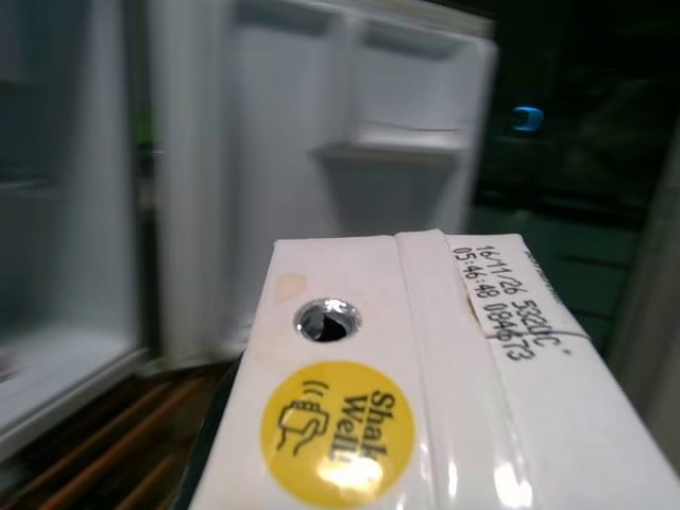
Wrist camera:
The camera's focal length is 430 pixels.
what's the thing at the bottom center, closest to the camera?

it's the top of a white carton.

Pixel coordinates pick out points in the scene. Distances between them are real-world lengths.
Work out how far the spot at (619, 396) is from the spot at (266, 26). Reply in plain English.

Around 0.473 metres.

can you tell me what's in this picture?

a white drink carton with an open round hole and a yellow sticker-like label on top is held up in front of an open fridge in a dim room.

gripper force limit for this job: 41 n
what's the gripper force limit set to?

41 n

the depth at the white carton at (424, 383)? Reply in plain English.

It's about 0.065 metres away.

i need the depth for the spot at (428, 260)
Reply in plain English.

Somewhere near 0.078 metres.

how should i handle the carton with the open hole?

keep it upright so it doesn't spill

